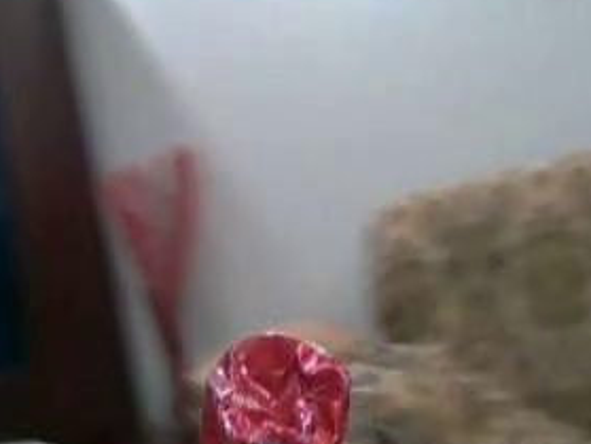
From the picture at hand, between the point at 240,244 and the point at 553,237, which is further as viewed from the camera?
the point at 240,244

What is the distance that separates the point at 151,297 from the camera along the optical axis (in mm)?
2480

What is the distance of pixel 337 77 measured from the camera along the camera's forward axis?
2324 mm

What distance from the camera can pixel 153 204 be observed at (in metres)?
2.516

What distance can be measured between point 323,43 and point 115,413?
1349 mm

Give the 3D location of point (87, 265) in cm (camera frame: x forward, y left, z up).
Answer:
(267.5, 83.2, -12.9)

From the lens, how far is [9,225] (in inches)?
97.09

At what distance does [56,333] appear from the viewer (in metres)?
2.493

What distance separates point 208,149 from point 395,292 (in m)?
0.917

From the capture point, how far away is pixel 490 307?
1845mm

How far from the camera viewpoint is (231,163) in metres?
2.524

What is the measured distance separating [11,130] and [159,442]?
1023mm

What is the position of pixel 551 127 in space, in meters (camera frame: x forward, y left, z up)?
(2.074, -0.718, 0.200)

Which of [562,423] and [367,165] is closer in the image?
[562,423]

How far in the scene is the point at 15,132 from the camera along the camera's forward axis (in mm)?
2460

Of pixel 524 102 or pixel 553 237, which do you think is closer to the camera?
pixel 553 237

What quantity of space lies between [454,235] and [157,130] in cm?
125.2

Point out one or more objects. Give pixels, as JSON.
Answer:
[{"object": "crumpled wrapper", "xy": [276, 396]}]
